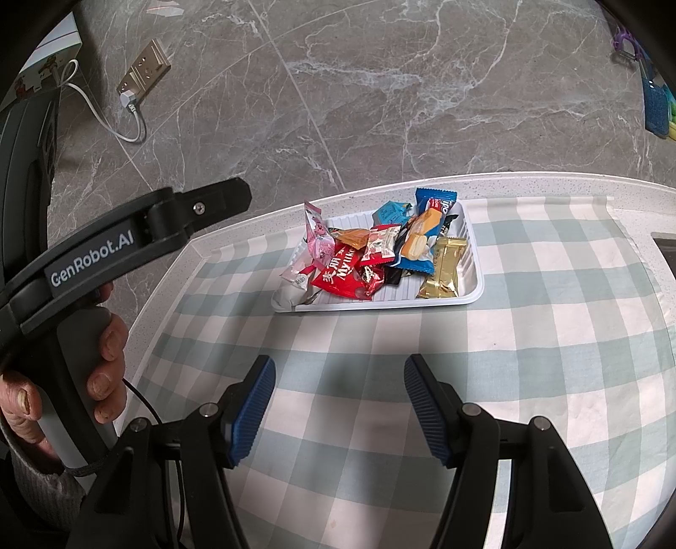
1. Which is further into the scene, the surface at (239, 500) or the surface at (260, 228)?
surface at (260, 228)
2. Pick the farther one: the surface at (323, 243) or the surface at (398, 510).
surface at (323, 243)
3. Determine whether the red packet at pixel (340, 277) is positioned farther from the camera than the surface at (194, 344). Return a boolean.
false
4. which one closer to camera, the surface at (496, 283) or the surface at (513, 354)?
surface at (513, 354)
5. Work out how far the surface at (513, 354) is from the red packet at pixel (340, 277). [meters] Leave out the unit.
0.213
